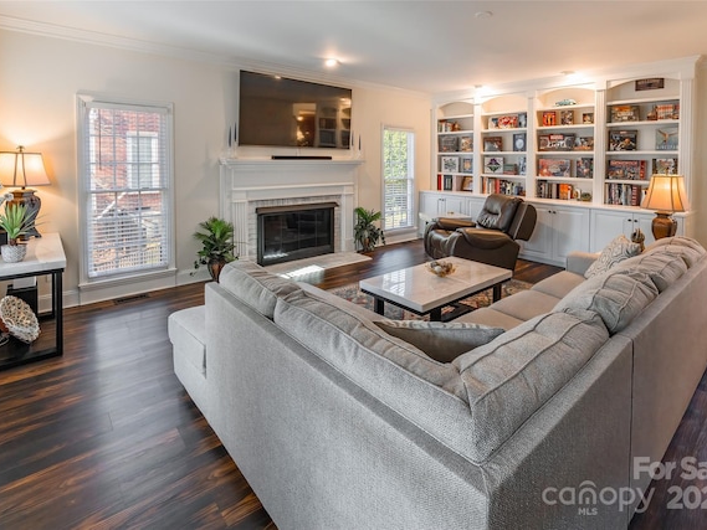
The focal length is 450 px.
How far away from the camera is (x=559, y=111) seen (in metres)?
6.35

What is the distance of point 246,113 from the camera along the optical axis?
5.38 meters

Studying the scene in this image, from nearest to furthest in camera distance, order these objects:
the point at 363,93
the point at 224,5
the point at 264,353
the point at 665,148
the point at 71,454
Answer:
1. the point at 264,353
2. the point at 71,454
3. the point at 224,5
4. the point at 665,148
5. the point at 363,93

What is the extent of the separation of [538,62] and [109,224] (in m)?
5.12

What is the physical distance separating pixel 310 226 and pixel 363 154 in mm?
1501

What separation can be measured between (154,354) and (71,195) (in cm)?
208

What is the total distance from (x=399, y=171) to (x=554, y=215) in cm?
266

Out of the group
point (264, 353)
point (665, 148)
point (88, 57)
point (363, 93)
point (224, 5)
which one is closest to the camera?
point (264, 353)

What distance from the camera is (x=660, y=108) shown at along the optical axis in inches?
211

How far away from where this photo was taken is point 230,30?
4169 millimetres

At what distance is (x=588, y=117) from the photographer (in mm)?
6092

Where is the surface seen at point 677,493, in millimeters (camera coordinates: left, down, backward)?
(-1402, 988, -1904)

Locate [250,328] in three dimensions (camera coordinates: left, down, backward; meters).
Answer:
(0.40, 0.25, -1.76)

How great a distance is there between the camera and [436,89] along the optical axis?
7328 millimetres

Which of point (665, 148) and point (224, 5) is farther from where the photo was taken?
point (665, 148)

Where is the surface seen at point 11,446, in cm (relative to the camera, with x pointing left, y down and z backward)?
(170, 90, -227)

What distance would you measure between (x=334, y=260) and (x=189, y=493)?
4486 millimetres

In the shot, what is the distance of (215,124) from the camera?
523 cm

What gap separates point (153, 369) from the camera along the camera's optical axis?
308 cm

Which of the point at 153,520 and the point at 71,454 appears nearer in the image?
the point at 153,520

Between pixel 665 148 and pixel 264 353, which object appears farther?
pixel 665 148

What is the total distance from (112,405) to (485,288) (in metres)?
2.77

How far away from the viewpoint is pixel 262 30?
4162 millimetres
